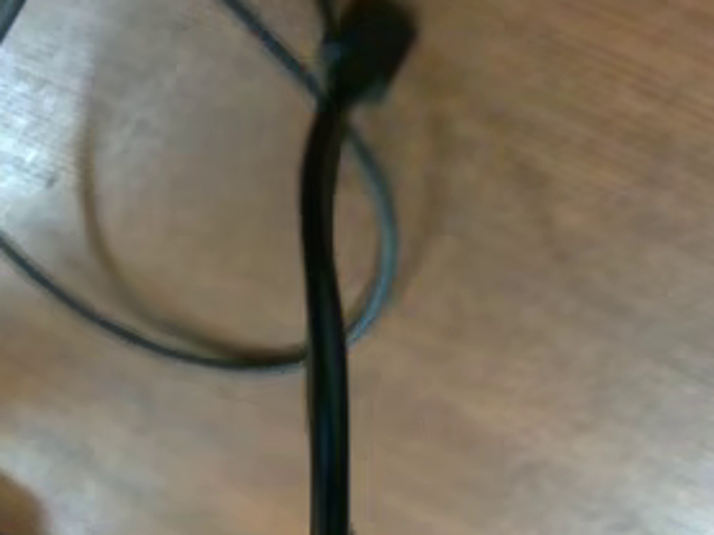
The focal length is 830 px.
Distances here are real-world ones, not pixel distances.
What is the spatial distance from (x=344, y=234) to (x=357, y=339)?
2.8 cm

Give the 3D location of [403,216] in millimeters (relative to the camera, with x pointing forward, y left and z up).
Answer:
(200, -11, 12)

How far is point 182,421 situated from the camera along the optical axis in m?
0.248

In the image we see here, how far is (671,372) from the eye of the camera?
0.624ft

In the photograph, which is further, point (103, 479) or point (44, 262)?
point (103, 479)

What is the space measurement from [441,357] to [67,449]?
0.138 metres

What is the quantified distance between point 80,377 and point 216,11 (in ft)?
0.404

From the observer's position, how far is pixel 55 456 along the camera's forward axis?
274 millimetres

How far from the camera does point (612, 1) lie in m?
0.168

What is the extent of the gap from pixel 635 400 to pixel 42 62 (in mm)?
173

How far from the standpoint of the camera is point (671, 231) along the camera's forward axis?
7.07 inches

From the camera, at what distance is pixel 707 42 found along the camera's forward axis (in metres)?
0.165

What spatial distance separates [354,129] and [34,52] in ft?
0.295

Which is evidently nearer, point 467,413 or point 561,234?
point 561,234

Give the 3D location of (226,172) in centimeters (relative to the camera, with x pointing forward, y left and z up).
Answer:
(21.2, 3.3, 2.4)

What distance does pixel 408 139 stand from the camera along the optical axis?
192mm

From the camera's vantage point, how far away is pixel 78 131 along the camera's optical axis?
223 millimetres

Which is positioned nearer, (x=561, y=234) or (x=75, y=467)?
(x=561, y=234)

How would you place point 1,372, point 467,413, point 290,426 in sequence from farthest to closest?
point 1,372 > point 290,426 > point 467,413

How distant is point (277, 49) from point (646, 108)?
8.2 cm

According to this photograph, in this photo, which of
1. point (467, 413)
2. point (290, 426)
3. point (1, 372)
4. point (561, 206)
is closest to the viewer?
point (561, 206)

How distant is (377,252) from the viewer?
20.5 cm

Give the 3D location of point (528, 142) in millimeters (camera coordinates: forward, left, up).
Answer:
(183, -37, 27)
